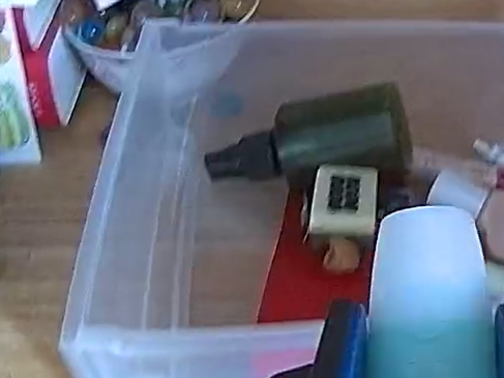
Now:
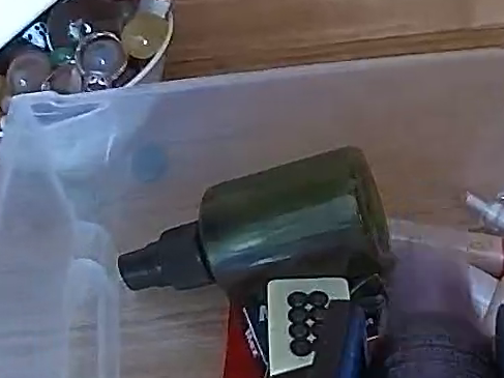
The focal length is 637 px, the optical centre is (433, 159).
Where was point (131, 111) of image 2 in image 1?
[228, 47]
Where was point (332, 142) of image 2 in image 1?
[376, 78]
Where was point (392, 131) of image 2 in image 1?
[421, 80]
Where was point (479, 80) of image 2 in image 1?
[487, 46]
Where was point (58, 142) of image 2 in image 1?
[171, 65]
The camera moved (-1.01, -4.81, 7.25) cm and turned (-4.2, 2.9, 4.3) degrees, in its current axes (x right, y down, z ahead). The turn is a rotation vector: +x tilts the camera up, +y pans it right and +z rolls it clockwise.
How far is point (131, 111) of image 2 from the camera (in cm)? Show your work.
Same point in image 1: (228, 47)
Lens distortion: too large to triangulate
Depth: about 18.2 cm
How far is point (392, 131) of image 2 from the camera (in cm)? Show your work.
Same point in image 1: (421, 80)
Lens distortion: small
Without the rotation = (421, 80) rotated by (4.2, -2.9, -4.3) degrees = (381, 34)
Shift in y = 34 - 131 = -97 px
Pixels from centre = 34 - 159 = -125 px
Depth = (focal length * move down - pixels from centre * move ahead) / shift = (637 * (-4.81) - (-125) * 7.25) / (-97) = (-3063.97 - (-906.25)) / (-97) = -2157.72 / (-97) = 22.2 cm
